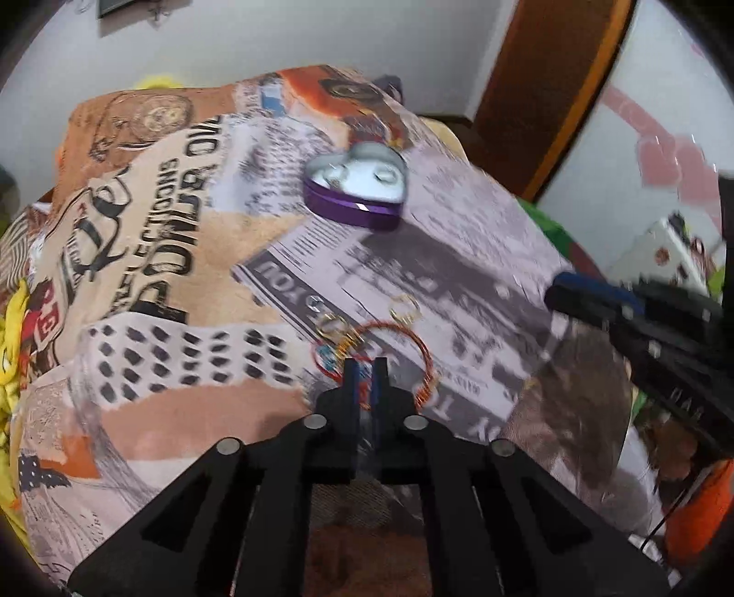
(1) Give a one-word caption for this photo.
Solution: Jewelry
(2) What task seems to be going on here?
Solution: A gripper seems to be picking up small pieces of jewelry from a printed cloth, perhaps to put them in a container.
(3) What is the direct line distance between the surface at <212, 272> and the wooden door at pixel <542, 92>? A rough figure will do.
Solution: They're about 2.01m apart.
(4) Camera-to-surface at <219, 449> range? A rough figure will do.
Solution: 0.06m.
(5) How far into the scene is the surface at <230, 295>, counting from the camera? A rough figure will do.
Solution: It's roughly 0.17m from the lens.
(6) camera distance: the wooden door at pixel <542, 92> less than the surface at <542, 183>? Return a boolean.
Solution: False
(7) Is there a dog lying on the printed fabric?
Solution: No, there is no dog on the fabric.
